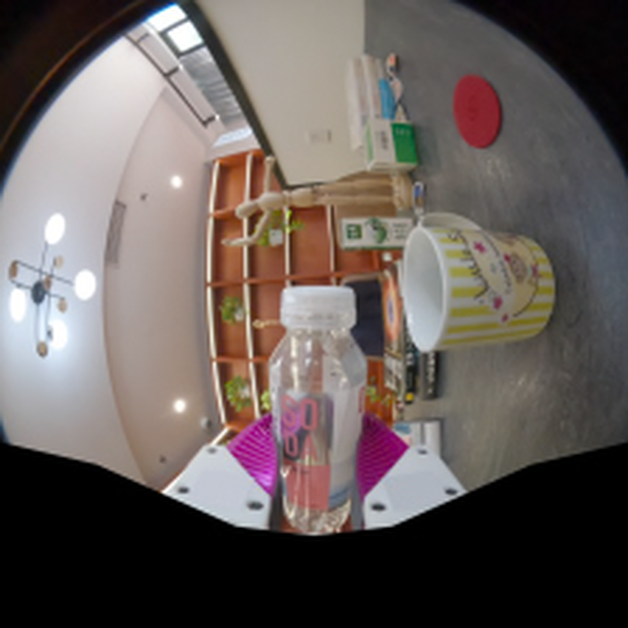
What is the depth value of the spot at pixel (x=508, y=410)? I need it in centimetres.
approximately 14.3 cm
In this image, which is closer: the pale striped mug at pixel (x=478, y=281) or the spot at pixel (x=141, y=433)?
the pale striped mug at pixel (x=478, y=281)
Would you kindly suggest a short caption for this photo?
Fisheye view of a tabletop and shelves
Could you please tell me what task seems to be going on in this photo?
A gripper holding a bottle
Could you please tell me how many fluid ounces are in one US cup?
There are 8 US fluid ounces in one US cup.
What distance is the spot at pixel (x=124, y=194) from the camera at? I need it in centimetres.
approximately 128.4 cm
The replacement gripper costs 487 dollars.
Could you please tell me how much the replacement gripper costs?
The replacement gripper costs 487 dollars.
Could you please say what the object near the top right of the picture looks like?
A flat, round red disc
